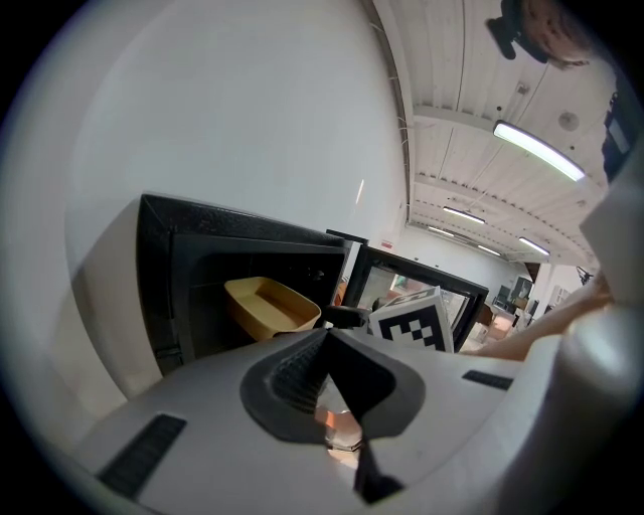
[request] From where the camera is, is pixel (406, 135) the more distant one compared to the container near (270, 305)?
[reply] Yes
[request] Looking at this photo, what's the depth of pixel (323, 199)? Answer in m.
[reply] Looks like 0.826 m.
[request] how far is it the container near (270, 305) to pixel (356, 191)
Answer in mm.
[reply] Best guess: 1121 mm.
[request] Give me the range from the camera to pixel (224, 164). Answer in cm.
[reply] It's 35.0 cm away.
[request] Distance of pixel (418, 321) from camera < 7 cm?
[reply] No
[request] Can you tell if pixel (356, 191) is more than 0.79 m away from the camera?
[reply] Yes
